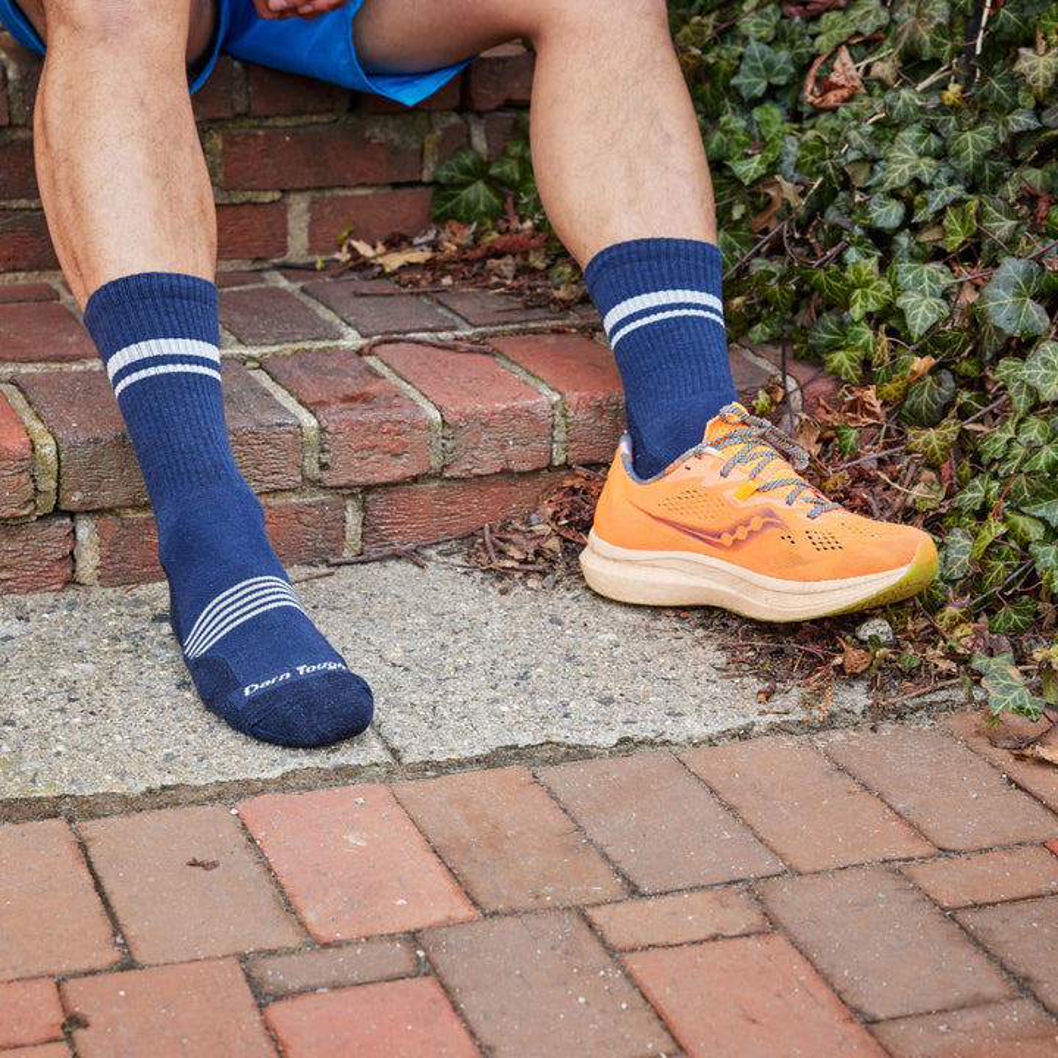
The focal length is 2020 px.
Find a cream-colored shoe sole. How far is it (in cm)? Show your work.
Location: (742, 584)
Opposite edges: (584, 575), (919, 589)
Span in pixels = √((919 − 584)² + (589 − 575)²) = 335 px
Physical span ≈ 26.9 cm
Distance = focal length × physical span / span in pixels = 2020 × 26.9 / 335 = 162.2 cm
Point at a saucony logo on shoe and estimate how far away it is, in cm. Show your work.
Location: (725, 532)
Opposite edges: (632, 504), (783, 528)
Span in pixels = √((783 − 632)² + (528 − 504)²) = 153 px
Physical span ≈ 12.1 cm
Distance = focal length × physical span / span in pixels = 2020 × 12.1 / 153 = 159.8 cm
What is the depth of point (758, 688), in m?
1.55
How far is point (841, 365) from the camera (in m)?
1.80
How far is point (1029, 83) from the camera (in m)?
1.81
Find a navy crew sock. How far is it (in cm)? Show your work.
Location: (218, 523)
Opposite edges: (130, 276), (297, 744)
Span in pixels = √((297 − 130)² + (744 − 276)²) = 497 px
Physical span ≈ 37.0 cm
Distance = focal length × physical span / span in pixels = 2020 × 37.0 / 497 = 150.4 cm
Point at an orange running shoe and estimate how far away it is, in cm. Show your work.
Location: (745, 534)
Opposite edges: (595, 510), (936, 563)
Span in pixels = √((936 − 595)² + (563 − 510)²) = 345 px
Physical span ≈ 27.5 cm
Distance = focal length × physical span / span in pixels = 2020 × 27.5 / 345 = 161.0 cm
